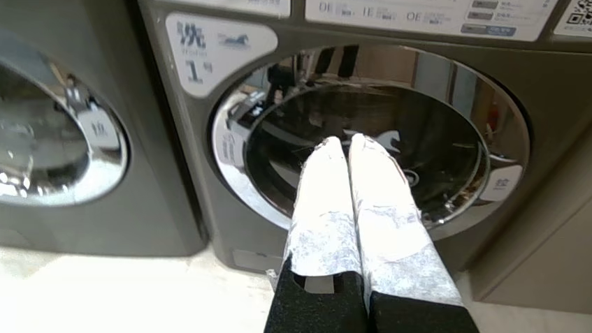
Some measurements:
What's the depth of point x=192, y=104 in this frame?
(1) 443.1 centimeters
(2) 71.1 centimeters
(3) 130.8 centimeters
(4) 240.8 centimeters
2
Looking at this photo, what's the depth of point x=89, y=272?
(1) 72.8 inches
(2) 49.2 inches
2
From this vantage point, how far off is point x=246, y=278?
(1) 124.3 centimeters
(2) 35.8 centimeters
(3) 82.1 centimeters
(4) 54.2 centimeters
1
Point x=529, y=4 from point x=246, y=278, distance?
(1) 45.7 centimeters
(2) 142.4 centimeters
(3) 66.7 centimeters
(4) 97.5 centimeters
4
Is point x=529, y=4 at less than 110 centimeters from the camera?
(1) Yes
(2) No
1
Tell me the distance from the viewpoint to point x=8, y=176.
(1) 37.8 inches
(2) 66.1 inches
1
